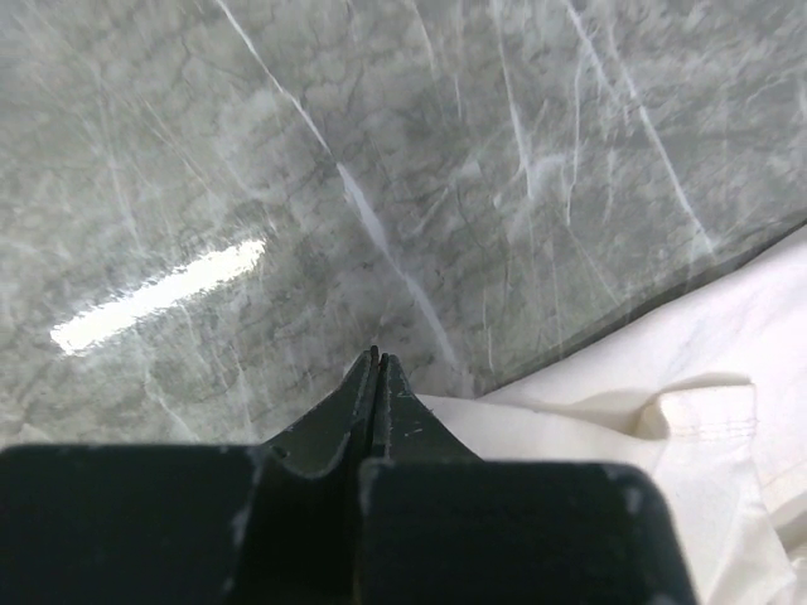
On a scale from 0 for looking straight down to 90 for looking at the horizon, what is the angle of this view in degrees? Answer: 15
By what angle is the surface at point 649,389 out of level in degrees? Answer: 1
